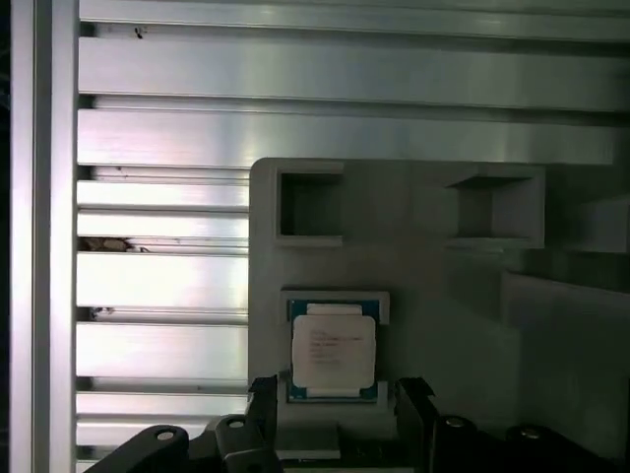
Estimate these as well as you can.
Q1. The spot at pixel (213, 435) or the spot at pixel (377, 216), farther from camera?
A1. the spot at pixel (377, 216)

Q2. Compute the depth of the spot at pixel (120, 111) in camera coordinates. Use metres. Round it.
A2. 0.21m

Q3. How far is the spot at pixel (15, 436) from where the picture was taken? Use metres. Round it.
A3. 0.22m

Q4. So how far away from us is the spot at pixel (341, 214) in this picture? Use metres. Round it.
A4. 0.21m

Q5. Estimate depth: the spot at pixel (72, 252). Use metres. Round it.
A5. 0.22m

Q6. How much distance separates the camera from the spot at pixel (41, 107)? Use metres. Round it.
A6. 0.21m

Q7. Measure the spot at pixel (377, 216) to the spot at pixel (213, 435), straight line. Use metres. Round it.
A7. 0.14m

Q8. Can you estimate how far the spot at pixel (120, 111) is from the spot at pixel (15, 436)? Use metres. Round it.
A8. 0.19m

